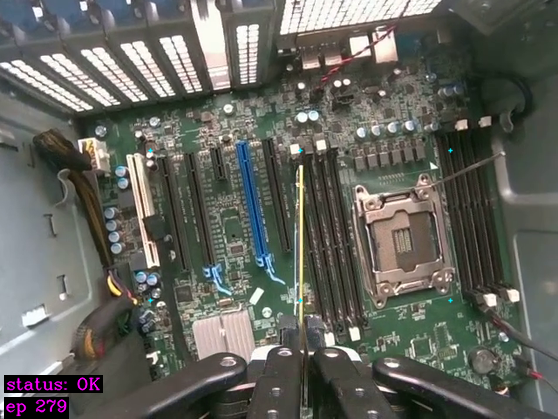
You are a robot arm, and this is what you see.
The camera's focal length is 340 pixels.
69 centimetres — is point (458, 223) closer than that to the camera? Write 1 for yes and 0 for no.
1
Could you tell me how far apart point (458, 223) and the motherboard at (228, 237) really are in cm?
19.1
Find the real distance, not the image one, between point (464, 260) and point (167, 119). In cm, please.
26.8
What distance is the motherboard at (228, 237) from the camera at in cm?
27.4
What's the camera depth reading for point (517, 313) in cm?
29.2
